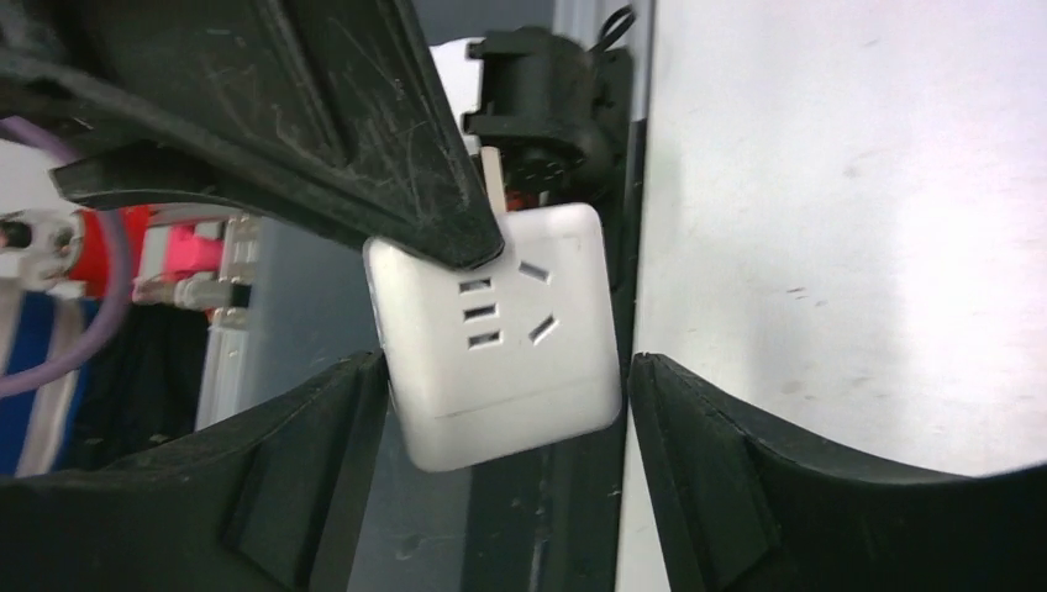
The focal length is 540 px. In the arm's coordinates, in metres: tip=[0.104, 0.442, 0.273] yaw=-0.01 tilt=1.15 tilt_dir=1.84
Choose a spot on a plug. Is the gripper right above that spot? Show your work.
Plug: pixel (495, 332)
Spot straight below the gripper: (508, 360)
Offset right in the picture ≈ 0.012 m, ignoring height (the point only appears left of the landing spot because of the viewpoint)
Offset up in the picture ≈ 0.004 m
Picture right, in the arm's axes = (cos(yaw), sin(yaw)) = (cos(-0.01), sin(-0.01)) = (1.000, -0.010)
Picture up, in the arm's axes = (-sin(yaw), cos(yaw)) = (0.010, 1.000)
Move = offset right × picture right + offset up × picture up = 0.012 × (1.000, -0.010) + 0.004 × (0.010, 1.000) = (0.012, 0.004) m
Goal = tip + move = (0.104, 0.442) + (0.012, 0.004) = (0.116, 0.446) m
Length of the move = √(0.012² + 0.004²) = 0.013 m
Lined up (within 0.02 m)? 0.013 < 0.02, so yes
